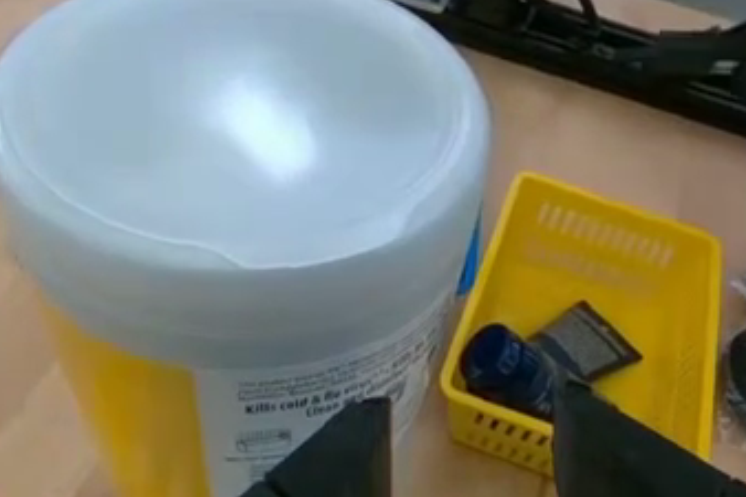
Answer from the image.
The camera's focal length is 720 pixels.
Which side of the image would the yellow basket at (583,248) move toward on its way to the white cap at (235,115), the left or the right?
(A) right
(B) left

(B)

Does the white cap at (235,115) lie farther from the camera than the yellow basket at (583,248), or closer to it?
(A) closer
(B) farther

(A)

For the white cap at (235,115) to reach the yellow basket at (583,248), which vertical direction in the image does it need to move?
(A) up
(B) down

(B)

